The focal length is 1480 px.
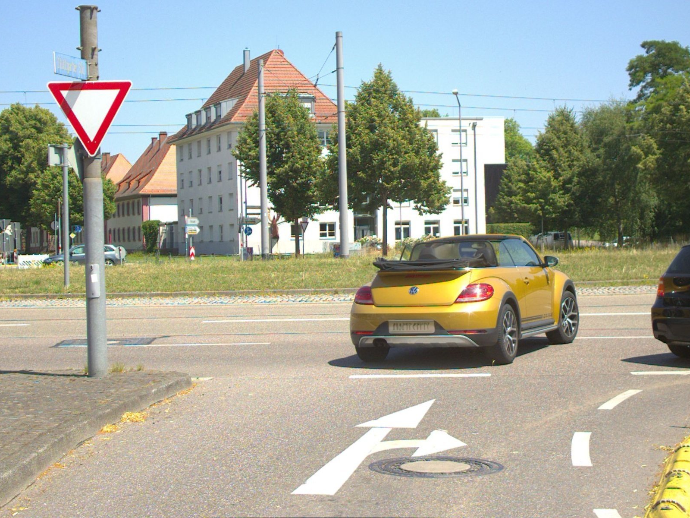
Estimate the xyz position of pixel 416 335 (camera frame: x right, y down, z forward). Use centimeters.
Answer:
(76, 80, 1569)

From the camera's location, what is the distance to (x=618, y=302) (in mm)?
25964

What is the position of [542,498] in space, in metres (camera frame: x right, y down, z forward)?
(1.11, 1.33, 8.32)

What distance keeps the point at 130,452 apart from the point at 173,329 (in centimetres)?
1222

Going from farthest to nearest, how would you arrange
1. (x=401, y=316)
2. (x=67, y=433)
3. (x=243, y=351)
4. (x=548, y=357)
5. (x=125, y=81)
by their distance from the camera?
(x=243, y=351)
(x=548, y=357)
(x=401, y=316)
(x=125, y=81)
(x=67, y=433)

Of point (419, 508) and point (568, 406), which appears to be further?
point (568, 406)

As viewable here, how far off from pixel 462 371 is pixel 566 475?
6.56 m

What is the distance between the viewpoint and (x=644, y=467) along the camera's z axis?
9459 millimetres

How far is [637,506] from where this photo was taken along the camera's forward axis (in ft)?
26.6

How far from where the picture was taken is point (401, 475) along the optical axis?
30.0ft

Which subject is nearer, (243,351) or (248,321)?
(243,351)

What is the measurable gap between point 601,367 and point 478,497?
7.73 metres

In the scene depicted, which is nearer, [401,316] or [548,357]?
[401,316]

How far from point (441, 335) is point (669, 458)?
19.7 ft

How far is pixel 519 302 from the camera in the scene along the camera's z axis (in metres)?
16.6

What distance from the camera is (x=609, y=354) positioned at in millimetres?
17319

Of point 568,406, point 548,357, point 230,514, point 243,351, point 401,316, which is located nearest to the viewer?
point 230,514

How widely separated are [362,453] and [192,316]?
15131 mm

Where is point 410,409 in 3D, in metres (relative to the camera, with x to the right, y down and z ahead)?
(0.55, 1.26, 12.52)

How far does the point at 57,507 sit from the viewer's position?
819cm

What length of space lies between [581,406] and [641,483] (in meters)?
3.74

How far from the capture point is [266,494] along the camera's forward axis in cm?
855

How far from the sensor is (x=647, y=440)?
34.6 feet
